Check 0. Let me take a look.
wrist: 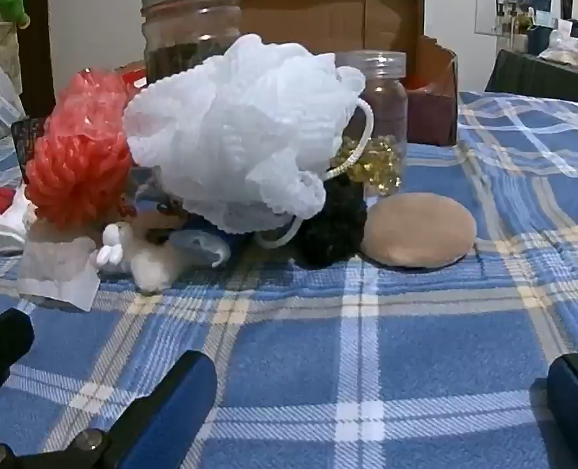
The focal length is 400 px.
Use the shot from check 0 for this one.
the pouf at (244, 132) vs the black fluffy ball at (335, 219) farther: black fluffy ball
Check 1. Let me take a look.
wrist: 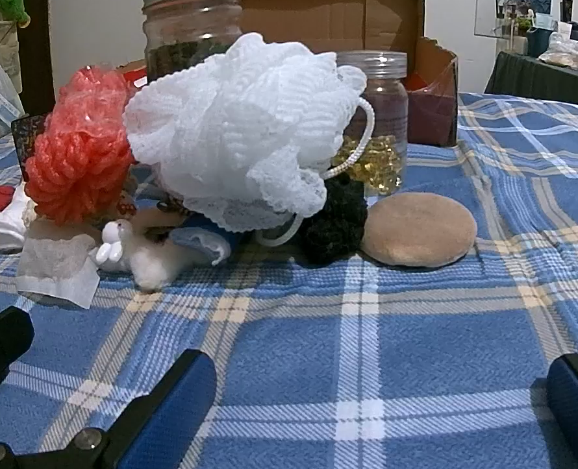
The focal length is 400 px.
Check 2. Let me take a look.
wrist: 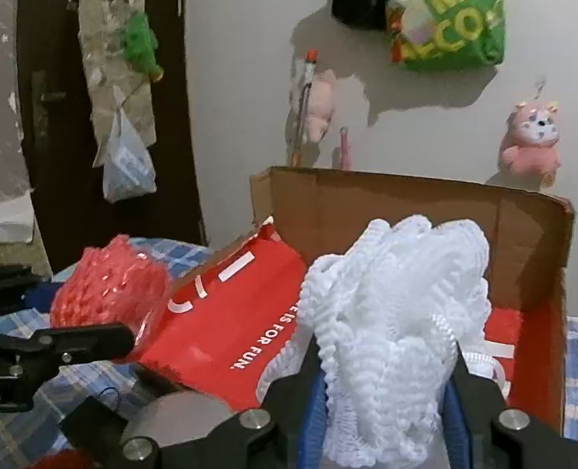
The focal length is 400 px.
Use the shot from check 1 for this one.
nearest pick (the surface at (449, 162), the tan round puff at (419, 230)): tan round puff at (419, 230)
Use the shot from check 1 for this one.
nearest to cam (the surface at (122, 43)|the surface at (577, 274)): surface at (577, 274)
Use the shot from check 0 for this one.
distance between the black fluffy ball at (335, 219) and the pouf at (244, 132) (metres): 0.054
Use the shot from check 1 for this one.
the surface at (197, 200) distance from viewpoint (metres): 0.146
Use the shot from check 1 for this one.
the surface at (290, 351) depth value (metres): 0.121
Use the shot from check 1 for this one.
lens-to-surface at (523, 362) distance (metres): 0.102
